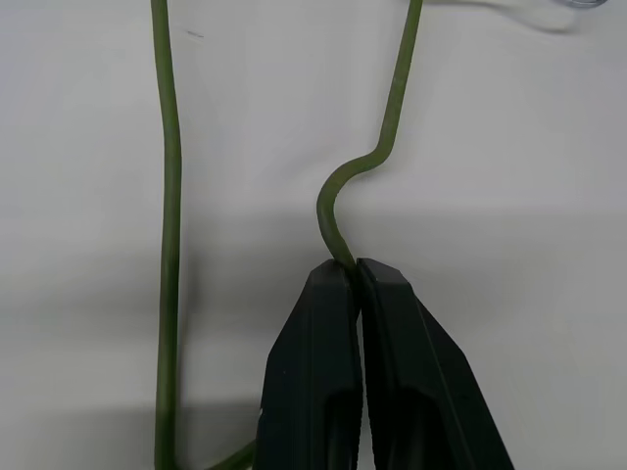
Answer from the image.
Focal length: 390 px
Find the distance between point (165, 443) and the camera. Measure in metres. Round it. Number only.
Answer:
0.09
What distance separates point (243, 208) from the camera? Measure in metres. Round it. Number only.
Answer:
0.10
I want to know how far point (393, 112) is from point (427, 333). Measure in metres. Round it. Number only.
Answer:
0.07
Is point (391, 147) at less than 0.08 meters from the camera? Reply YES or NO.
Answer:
NO
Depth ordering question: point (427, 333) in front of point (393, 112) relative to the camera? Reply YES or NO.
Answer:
YES
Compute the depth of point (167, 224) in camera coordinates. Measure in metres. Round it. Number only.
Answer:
0.09
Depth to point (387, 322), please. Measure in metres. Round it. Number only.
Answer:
0.07
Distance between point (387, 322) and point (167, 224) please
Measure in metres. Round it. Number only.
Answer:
0.06
